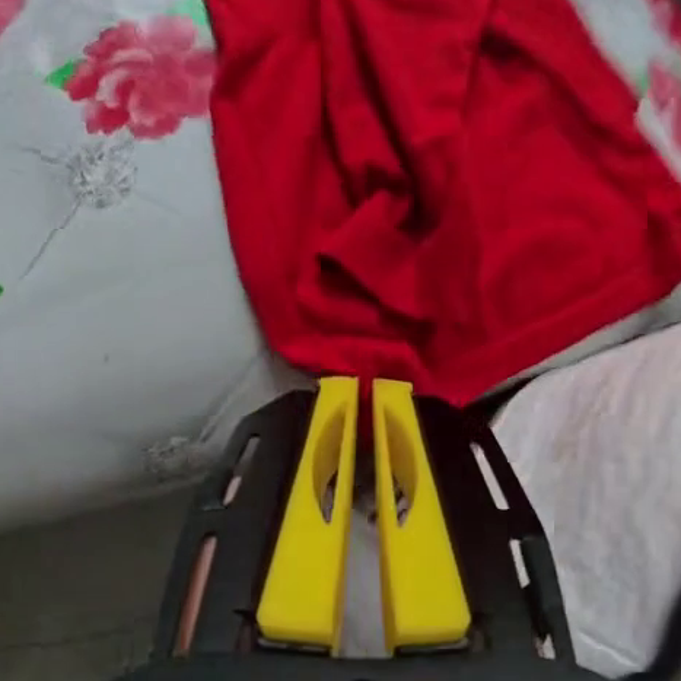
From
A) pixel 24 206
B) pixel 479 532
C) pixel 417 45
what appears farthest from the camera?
pixel 417 45

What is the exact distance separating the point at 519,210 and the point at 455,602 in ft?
0.761

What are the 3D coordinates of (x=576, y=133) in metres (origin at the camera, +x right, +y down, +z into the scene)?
(0.170, -0.158, 0.252)

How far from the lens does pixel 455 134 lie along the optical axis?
214mm

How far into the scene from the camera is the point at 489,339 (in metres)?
0.232

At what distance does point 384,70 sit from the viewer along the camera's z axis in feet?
0.634

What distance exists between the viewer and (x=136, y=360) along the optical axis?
0.584 ft

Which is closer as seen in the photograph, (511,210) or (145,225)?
(145,225)

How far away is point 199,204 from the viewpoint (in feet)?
0.611

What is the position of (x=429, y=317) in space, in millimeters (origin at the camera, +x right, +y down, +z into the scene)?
(47, -13, 216)

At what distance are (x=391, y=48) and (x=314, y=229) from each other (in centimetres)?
11.6

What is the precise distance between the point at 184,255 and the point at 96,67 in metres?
0.120

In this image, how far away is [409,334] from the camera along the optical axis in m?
0.216

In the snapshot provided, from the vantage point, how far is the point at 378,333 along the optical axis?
0.685ft

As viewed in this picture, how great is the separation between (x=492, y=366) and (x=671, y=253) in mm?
215

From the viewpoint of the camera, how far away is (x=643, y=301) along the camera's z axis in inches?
10.93

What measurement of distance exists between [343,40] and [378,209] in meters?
0.103

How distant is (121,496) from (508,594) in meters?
0.191

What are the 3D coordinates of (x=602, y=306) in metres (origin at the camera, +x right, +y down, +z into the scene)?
(0.191, -0.028, 0.263)

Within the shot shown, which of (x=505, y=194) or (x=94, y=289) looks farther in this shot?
(x=505, y=194)

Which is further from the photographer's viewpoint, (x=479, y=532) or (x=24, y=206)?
(x=24, y=206)

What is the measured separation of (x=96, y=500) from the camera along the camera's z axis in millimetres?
178

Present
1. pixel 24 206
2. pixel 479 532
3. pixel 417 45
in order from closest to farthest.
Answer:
1. pixel 479 532
2. pixel 24 206
3. pixel 417 45
